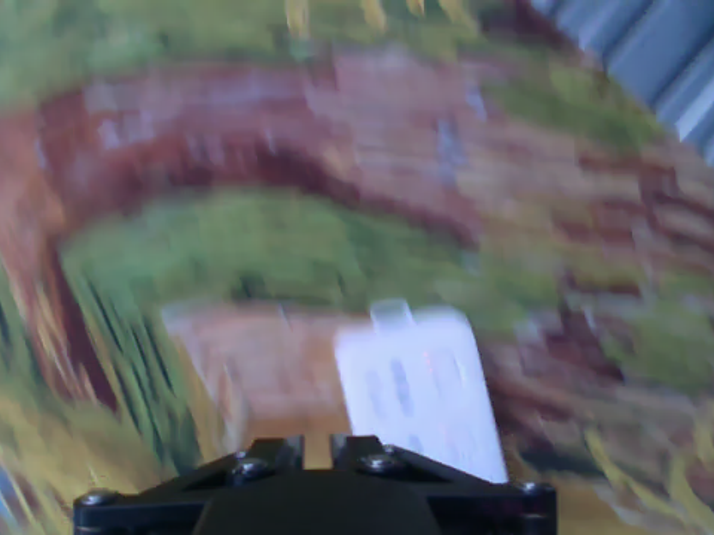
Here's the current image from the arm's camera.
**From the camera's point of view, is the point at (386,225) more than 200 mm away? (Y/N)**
Y

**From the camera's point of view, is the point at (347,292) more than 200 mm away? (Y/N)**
Y

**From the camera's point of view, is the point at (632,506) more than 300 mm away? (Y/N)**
Y

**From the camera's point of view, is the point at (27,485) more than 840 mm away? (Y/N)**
N

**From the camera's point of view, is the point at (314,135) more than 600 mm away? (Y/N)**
N

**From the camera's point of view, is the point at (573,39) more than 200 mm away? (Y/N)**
Y

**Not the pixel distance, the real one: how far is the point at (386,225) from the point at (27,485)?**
244 mm

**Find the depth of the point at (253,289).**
374 mm

